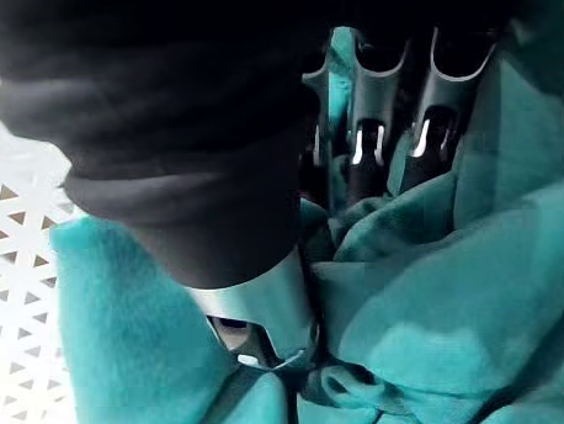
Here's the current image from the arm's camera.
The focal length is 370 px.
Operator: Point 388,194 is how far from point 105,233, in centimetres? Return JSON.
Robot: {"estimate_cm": 7.0}
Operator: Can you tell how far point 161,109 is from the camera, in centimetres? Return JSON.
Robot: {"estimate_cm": 5.1}
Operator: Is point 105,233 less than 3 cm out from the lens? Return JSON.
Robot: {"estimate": false}
